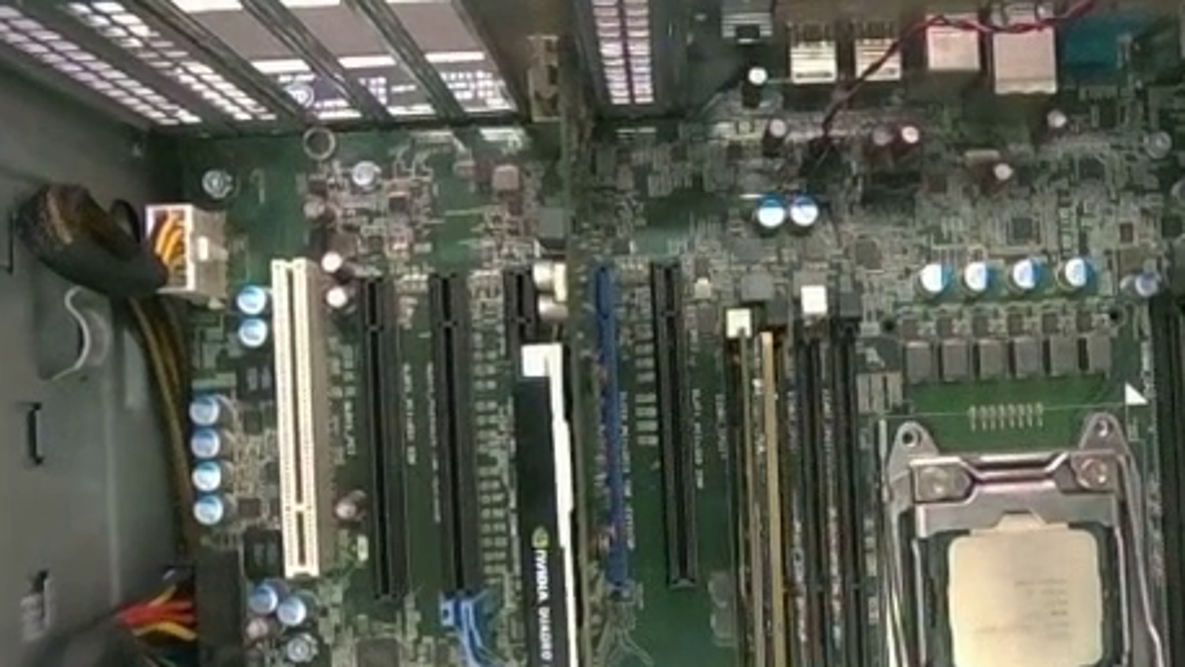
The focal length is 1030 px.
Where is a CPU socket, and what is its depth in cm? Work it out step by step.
Location: (1020, 613)
Edges: (884, 604), (1148, 586)
Apparent size = √((1148 − 884)² + (604 − 586)²) = 265 px
Actual size ≈ 7.6 cm
Depth = focal length × actual size ÷ apparent size = 1030 × 7.6 ÷ 265 = 29.5 cm
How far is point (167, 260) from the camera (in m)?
0.26
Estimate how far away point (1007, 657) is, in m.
0.29
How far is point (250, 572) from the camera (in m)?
0.28
